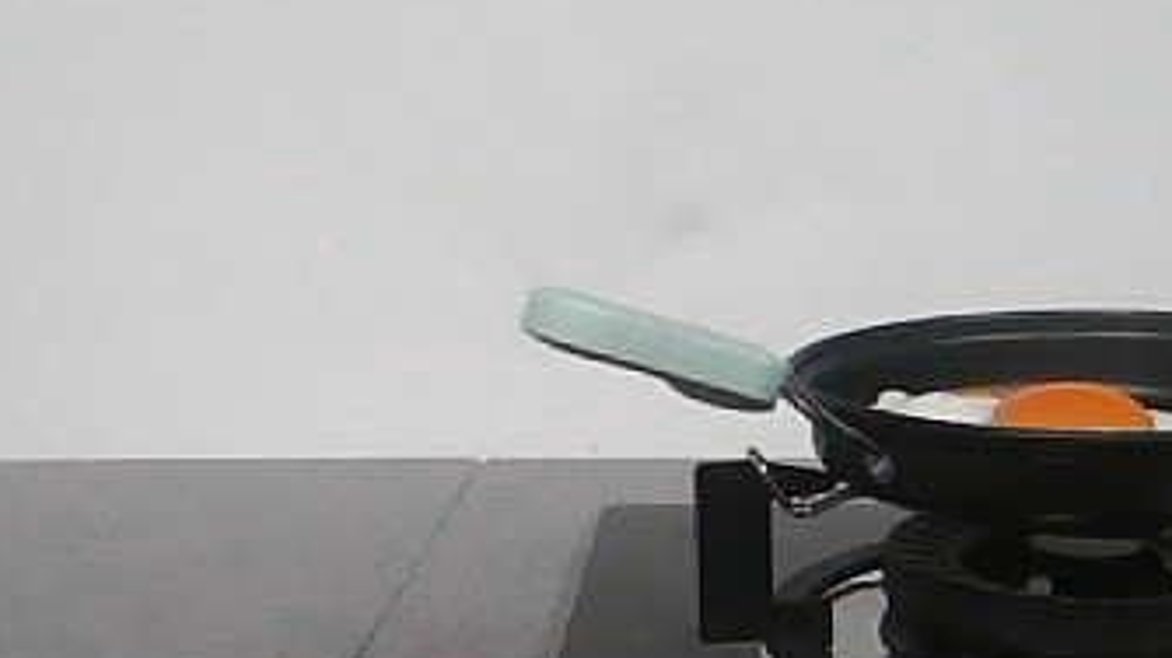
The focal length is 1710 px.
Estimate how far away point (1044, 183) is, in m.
0.71
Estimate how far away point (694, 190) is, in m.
0.71
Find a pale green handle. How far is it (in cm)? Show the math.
Position in the image: (648, 344)
Opposite edges: (522, 311), (780, 388)
Span in pixels = √((780 − 522)² + (388 − 311)²) = 269 px
Physical span ≈ 6.3 cm
Depth = focal length × physical span ÷ span in pixels = 1710 × 6.3 ÷ 269 = 40.0 cm
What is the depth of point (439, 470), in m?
0.72
